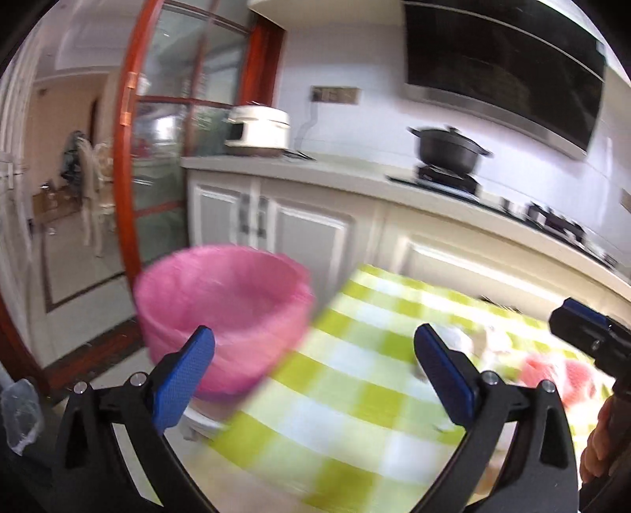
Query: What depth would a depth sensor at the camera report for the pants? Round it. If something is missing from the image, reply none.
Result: none
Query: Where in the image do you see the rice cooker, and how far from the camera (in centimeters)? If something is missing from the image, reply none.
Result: <260, 132>, 88 cm
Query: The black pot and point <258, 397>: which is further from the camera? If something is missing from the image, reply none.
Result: the black pot
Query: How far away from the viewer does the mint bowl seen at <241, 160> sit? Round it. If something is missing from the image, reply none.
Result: none
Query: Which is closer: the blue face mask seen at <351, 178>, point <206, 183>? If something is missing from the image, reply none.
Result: none
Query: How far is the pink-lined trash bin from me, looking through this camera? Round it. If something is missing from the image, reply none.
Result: ~43 cm
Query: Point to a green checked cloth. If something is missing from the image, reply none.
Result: <355, 395>
